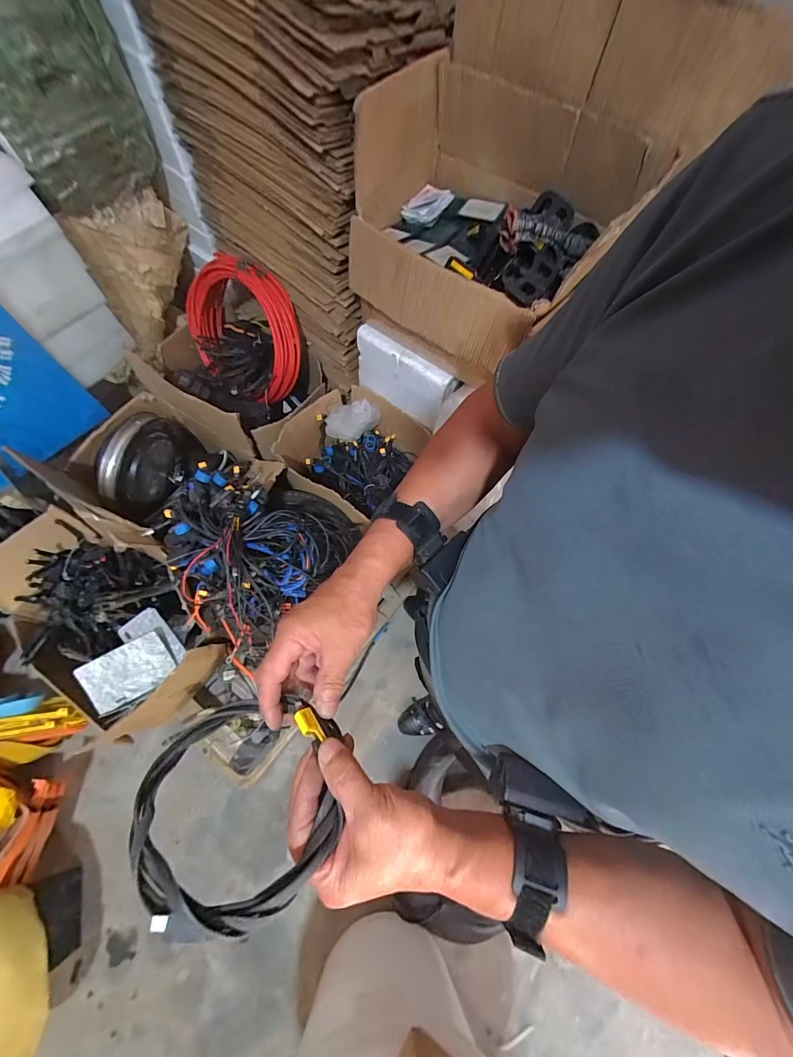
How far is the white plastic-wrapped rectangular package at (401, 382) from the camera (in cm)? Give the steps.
Endpoints: (357, 331), (452, 392)
Physical span ≈ 30.7 cm
Apparent span = √((452 − 357)² + (392 − 331)²) = 113 px
Focal length ≈ 370 px
Distance from the camera = focal length × physical span ÷ apparent span = 370 × 30.7 ÷ 113 = 100.5 cm
